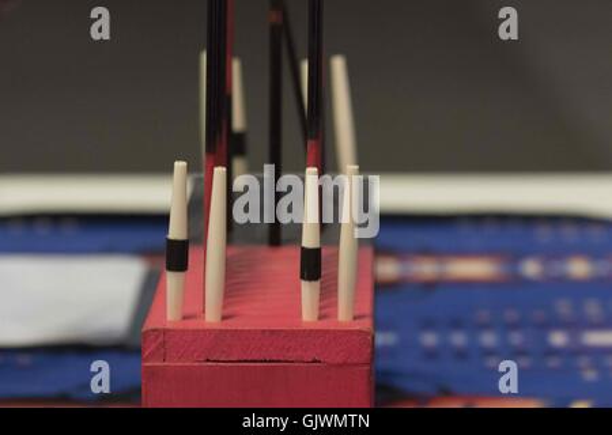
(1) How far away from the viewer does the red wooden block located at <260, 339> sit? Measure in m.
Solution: Somewhere near 1.093 metres.
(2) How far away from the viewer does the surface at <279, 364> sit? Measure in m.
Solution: Somewhere near 1.094 metres.
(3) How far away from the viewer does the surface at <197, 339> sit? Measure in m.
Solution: Somewhere near 1.095 metres.
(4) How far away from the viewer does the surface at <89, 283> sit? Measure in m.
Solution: Somewhere near 1.365 metres.
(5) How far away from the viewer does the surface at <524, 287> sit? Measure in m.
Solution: Somewhere near 1.348 metres.
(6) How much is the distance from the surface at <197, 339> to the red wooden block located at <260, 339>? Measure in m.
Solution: The distance is about 0.026 metres.
